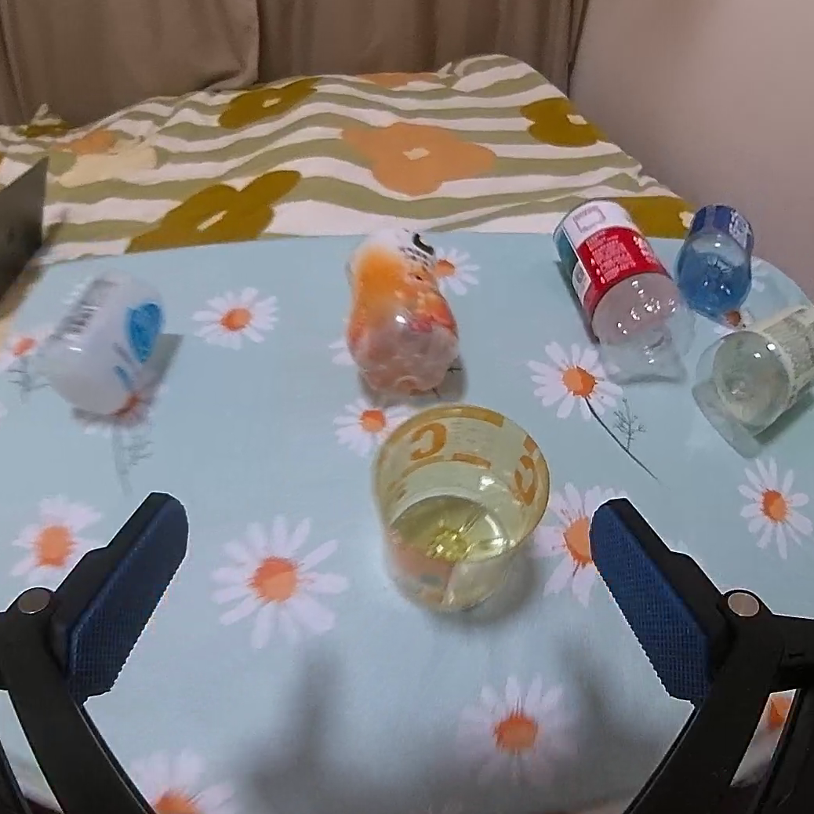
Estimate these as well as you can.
From the camera's viewpoint, would 'go left of the white jar at 105,345' be a good hint for finding the orange bottle at 402,328?
no

For a grab at the centre of this view, which way would the grab be too far relative to the white jar at 105,345, right or left?
right

